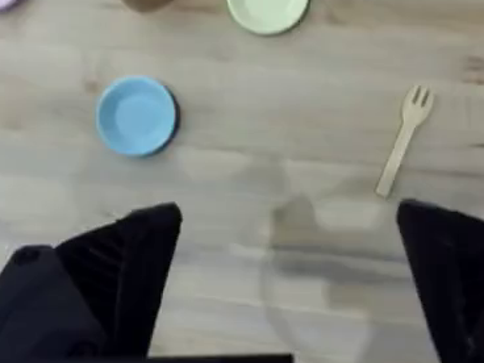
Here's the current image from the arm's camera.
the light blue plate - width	7.9 centimetres
